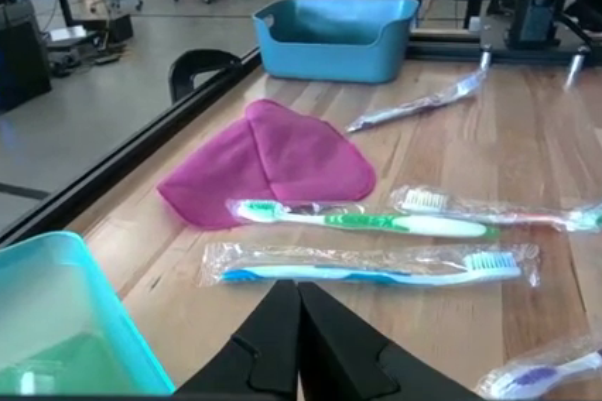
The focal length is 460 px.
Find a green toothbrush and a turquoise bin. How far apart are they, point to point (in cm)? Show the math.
Green toothbrush: at (255, 211), depth ≈ 35.2 cm
Turquoise bin: at (13, 326), depth ≈ 25.5 cm
Difference across the image ≈ 15.2 cm
Depth difference = 35.2 − 25.5 = 9.7 cm
Straight-line distance = √(difference across the image² + depth difference²) = √(15.2² + 9.7²) = 18.0 cm
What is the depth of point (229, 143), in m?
0.430
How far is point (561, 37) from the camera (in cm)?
60.0
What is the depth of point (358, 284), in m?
0.291
